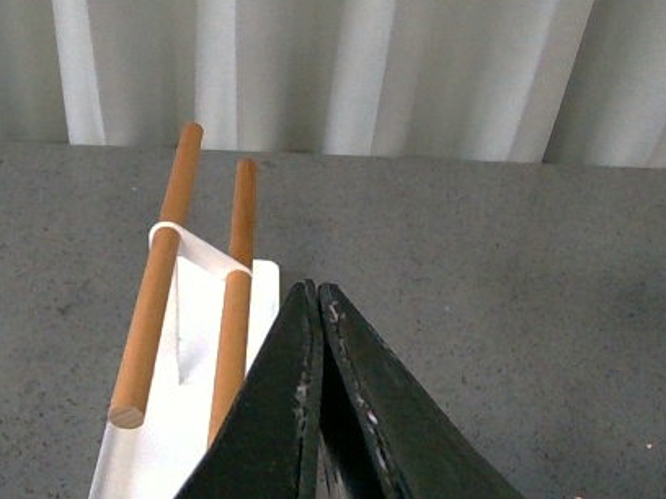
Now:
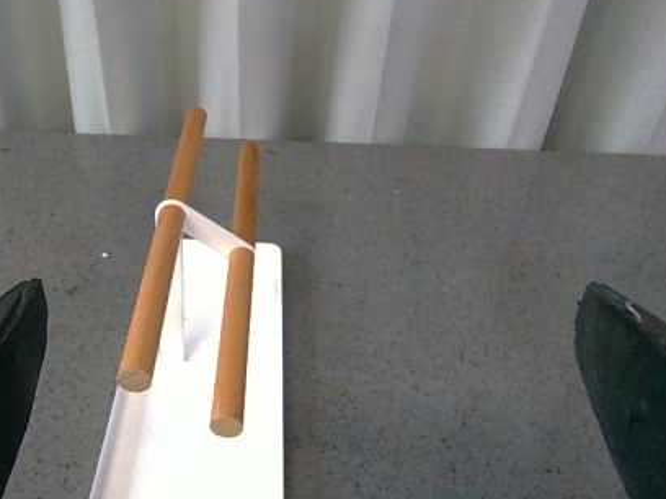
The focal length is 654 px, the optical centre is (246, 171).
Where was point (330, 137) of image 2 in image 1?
[329, 149]
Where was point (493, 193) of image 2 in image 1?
[494, 207]
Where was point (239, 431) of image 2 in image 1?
hidden
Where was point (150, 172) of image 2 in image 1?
[146, 184]
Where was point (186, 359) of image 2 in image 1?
[181, 382]
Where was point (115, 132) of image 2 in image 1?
[109, 144]
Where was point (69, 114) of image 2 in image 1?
[63, 125]
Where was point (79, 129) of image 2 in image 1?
[73, 140]
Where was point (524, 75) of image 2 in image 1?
[526, 88]
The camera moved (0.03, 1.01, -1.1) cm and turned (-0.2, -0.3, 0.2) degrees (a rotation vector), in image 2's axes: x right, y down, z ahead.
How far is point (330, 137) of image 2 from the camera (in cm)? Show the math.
Same point in image 1: (329, 149)
Lens distortion: small
Corrected for the turn = (329, 149) rotated by (0.2, 0.3, -0.2) degrees = (332, 146)
Disparity in y = 146 - 137 = 9 px, too small to triangulate
Depth ≈ 71.3 cm
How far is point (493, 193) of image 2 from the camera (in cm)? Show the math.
Same point in image 1: (494, 207)
Lens distortion: small
Corrected for the turn = (494, 207) rotated by (0.2, 0.3, -0.2) degrees = (498, 204)
Disparity in y = 204 - 193 = 11 px
Pixels from centre = 204 - 171 = 33 px
Depth = (focal length * move down - pixels from centre * move ahead) / disparity = (654 * 1.01 - 33 * (-1.1)) / 11 = (660.54 - (-36.3)) / 11 = 696.84 / 11 = 63.3 cm
